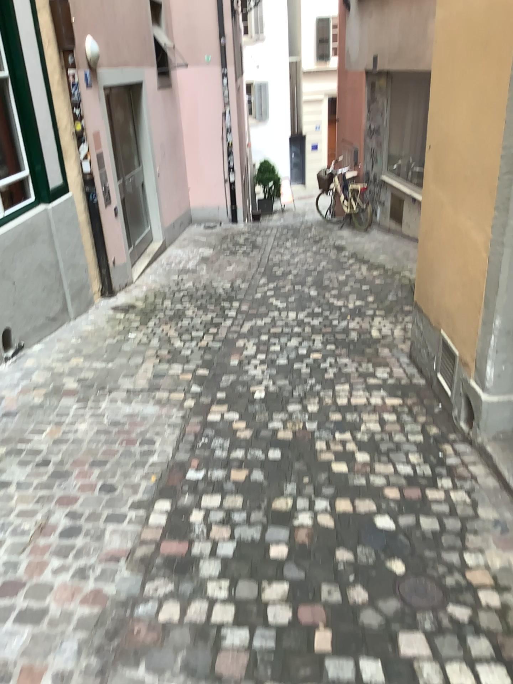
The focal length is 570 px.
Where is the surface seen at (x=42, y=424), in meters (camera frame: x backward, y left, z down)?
(-3.19, 1.20, 0.51)

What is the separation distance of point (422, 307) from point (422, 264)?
0.98ft

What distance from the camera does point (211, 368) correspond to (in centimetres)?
385

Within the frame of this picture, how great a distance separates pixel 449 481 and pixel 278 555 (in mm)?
954

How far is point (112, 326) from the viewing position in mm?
4754

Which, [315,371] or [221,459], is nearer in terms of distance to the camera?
[221,459]

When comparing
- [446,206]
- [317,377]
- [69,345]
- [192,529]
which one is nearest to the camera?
[192,529]

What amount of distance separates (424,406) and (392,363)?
2.02 feet

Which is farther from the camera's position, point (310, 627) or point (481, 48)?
point (481, 48)

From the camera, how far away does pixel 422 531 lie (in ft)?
7.57

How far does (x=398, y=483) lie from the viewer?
2.62 meters

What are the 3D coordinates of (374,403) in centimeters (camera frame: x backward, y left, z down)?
(-335, -70, 41)

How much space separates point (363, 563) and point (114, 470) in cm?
125

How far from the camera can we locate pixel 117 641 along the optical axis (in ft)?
6.13

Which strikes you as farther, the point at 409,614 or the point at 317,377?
the point at 317,377

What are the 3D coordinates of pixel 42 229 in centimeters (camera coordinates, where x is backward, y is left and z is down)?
(-467, 175, -86)

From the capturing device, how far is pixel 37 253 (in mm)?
4574

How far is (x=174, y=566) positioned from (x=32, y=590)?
0.50m

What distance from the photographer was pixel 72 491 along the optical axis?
2572 mm

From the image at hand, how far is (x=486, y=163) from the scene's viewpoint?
100.0 inches

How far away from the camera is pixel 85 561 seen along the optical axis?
216 cm

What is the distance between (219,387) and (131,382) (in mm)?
589

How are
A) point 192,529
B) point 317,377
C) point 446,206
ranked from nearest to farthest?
point 192,529 < point 446,206 < point 317,377
